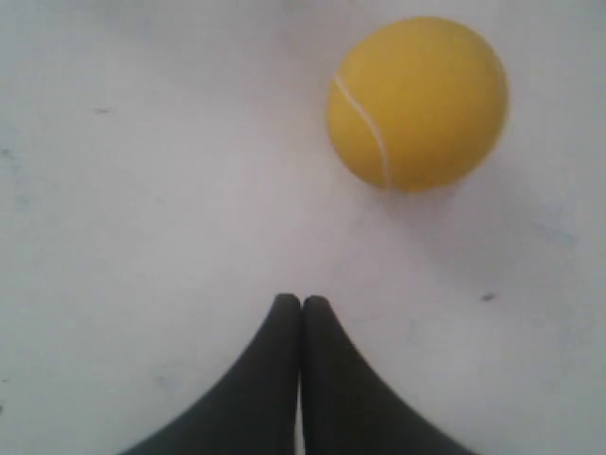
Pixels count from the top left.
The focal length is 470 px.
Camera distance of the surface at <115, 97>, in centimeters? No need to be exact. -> 16 cm
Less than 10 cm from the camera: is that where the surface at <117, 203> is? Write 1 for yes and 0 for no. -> 0
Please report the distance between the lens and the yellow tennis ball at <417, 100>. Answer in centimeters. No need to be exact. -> 13 cm
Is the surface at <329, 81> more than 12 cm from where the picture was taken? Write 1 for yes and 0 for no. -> 1
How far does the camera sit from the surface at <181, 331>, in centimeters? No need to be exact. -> 17 cm
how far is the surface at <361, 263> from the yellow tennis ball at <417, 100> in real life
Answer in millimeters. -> 80 mm
